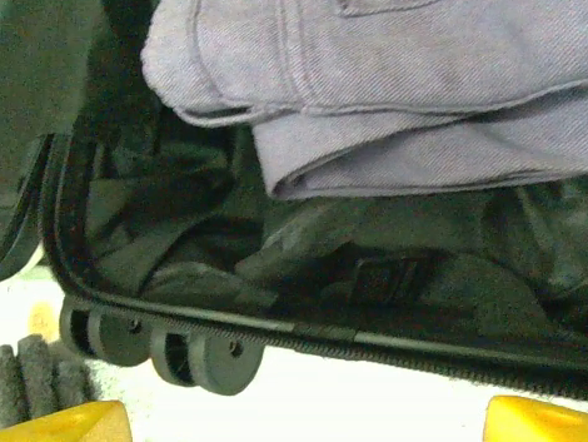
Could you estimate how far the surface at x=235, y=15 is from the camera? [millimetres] 211 millimetres
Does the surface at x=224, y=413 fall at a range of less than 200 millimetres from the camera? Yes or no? no
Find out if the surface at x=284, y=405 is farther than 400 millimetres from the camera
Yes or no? no
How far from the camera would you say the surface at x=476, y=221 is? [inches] 9.0 inches
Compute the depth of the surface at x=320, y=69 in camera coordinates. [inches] 7.8 inches
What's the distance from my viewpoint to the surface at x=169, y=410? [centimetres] 33.3 centimetres
